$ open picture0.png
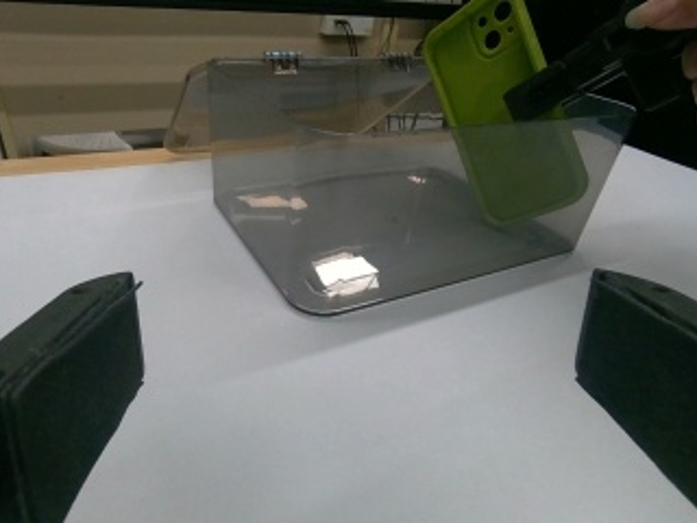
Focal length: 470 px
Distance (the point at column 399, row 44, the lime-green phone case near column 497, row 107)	1374 millimeters
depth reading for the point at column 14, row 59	1067 millimeters
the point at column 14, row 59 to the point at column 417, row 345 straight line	1293 millimeters
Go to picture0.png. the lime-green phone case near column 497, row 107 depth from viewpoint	337 millimeters
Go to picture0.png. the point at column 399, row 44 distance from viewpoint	1570 millimeters
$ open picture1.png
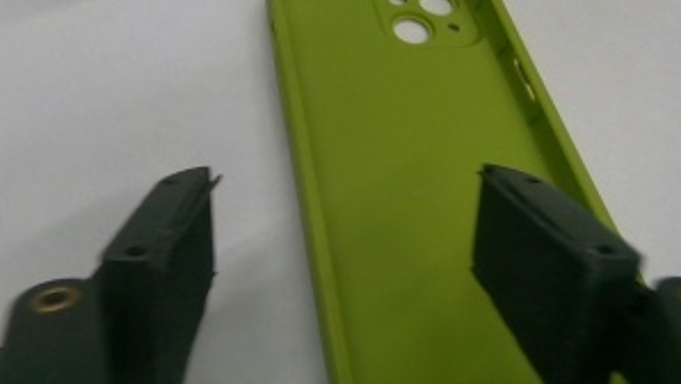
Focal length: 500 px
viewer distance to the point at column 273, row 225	128 millimeters
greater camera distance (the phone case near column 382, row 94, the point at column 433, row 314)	The phone case near column 382, row 94
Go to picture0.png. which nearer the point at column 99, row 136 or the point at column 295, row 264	The point at column 295, row 264
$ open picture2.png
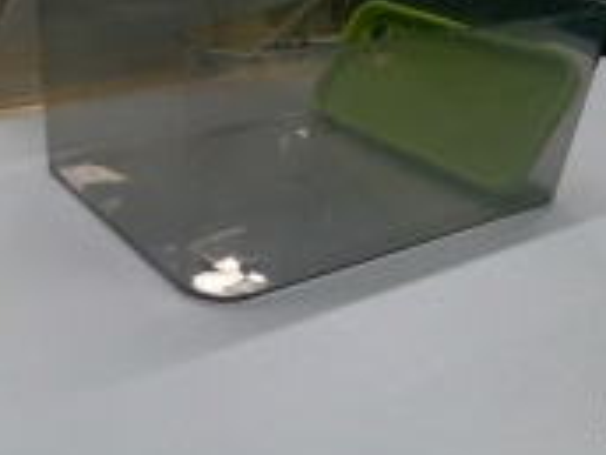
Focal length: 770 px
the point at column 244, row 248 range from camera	290 millimeters
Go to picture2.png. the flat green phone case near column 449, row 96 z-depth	325 millimeters
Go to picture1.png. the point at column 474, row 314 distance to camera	124 millimeters
